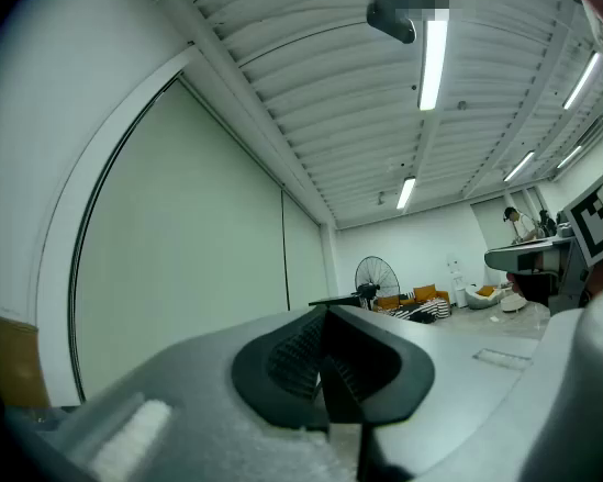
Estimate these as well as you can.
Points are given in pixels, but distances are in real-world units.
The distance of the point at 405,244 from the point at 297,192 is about 3.1 meters.
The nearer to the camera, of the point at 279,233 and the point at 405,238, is the point at 279,233.
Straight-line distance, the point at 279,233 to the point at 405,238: 3.4 meters.
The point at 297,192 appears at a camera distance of 2.5 meters.
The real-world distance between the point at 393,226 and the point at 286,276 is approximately 3.4 meters.
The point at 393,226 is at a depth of 4.0 meters.
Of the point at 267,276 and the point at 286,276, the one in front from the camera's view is the point at 267,276.
